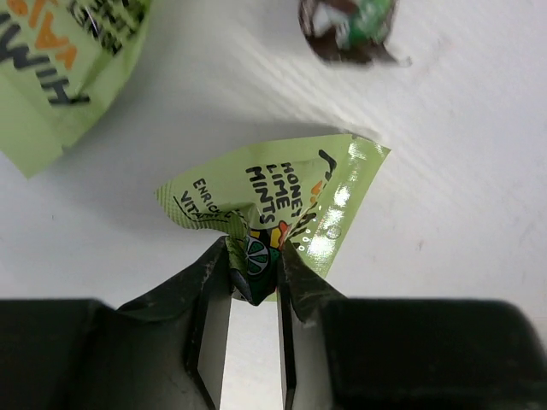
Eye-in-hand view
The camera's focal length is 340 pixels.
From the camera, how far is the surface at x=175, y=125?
13.7 centimetres
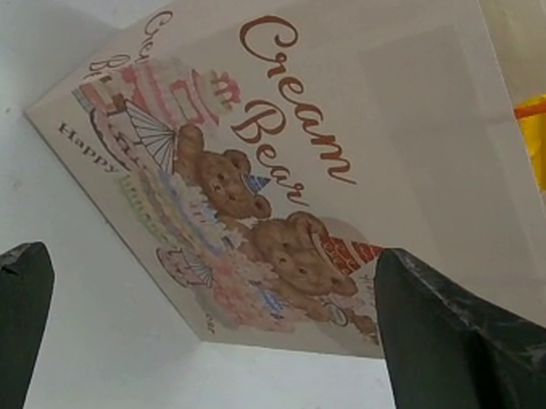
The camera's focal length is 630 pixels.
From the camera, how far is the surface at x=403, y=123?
24.9 centimetres
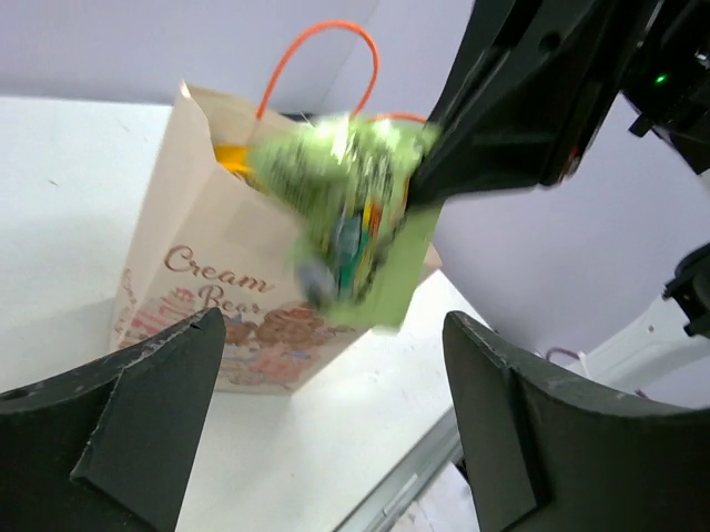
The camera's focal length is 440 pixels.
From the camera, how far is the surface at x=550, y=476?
7.0 centimetres
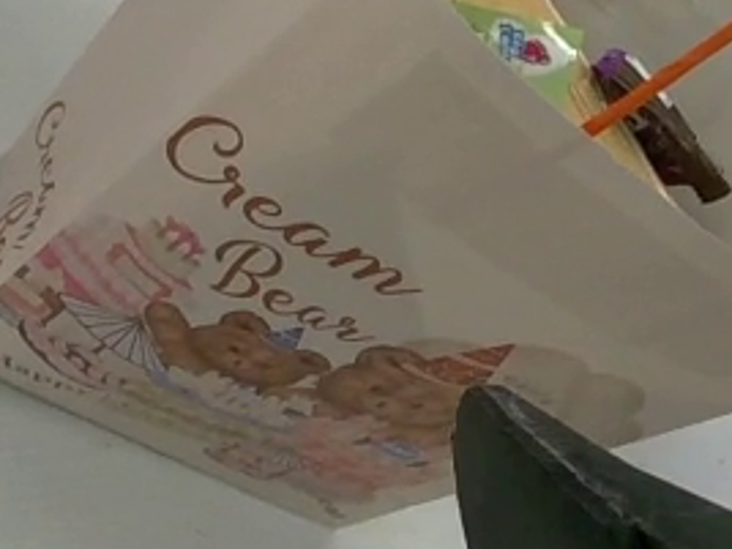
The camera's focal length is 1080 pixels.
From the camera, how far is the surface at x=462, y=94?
26.6 centimetres
